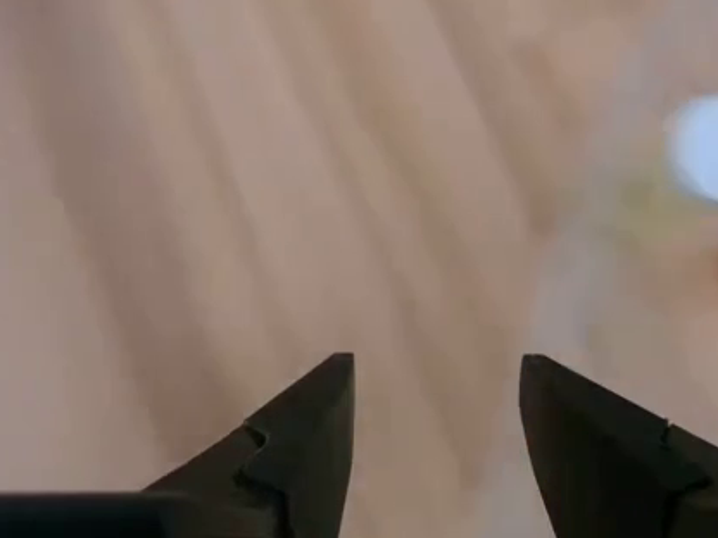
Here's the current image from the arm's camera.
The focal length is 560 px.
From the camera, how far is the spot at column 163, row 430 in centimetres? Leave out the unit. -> 18
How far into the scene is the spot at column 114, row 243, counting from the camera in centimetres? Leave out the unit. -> 19
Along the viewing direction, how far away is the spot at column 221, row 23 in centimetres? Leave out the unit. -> 20
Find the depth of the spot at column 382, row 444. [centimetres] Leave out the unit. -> 18
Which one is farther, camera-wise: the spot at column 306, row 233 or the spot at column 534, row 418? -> spot at column 306, row 233
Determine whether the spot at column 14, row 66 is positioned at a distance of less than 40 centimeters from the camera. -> Yes
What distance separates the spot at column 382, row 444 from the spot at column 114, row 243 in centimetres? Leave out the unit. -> 11
